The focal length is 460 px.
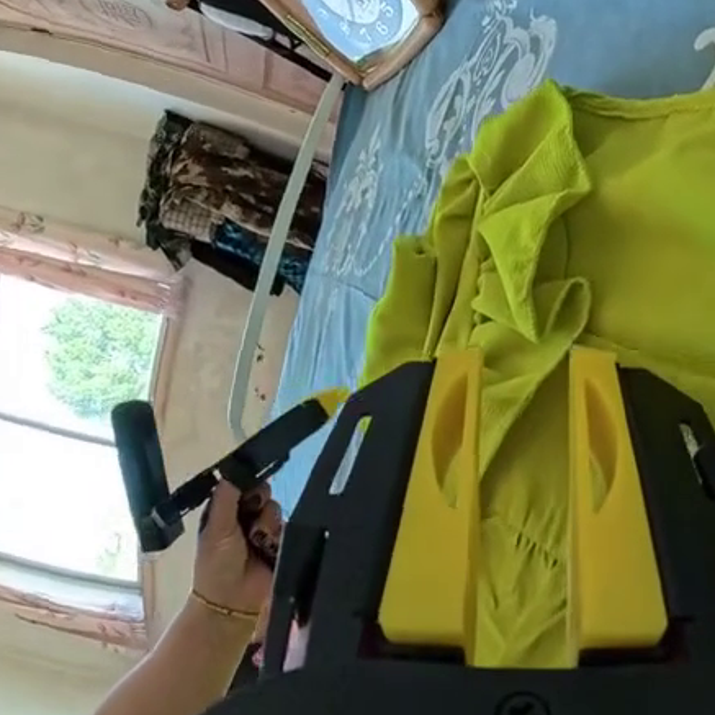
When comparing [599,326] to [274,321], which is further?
[274,321]

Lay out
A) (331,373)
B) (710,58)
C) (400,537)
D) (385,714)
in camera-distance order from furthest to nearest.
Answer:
1. (331,373)
2. (710,58)
3. (400,537)
4. (385,714)

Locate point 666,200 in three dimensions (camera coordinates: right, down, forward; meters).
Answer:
(0.108, -0.059, 0.133)

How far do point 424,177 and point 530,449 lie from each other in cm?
31.3

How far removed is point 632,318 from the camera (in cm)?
14.5

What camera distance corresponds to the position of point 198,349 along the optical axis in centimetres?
269.6

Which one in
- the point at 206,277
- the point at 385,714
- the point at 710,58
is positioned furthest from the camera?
the point at 206,277

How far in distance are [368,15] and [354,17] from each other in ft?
0.13

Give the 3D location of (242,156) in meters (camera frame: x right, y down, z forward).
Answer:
(-0.500, -0.788, 1.789)

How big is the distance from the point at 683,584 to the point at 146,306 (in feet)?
9.11

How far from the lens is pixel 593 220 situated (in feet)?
0.56

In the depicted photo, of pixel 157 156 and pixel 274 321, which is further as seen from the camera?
pixel 274 321

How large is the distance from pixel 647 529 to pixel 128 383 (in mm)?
3188

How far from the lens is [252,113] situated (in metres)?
1.62

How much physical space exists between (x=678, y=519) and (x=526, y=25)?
0.38 metres

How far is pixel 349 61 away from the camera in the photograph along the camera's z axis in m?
0.75

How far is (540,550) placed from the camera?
6.55 inches

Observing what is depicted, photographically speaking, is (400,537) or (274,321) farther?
(274,321)

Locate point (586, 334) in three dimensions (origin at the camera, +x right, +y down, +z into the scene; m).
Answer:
(0.090, -0.010, 0.166)

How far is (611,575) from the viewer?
5.7cm

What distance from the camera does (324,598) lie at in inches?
2.64

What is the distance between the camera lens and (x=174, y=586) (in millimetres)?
2970

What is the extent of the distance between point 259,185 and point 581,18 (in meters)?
1.73
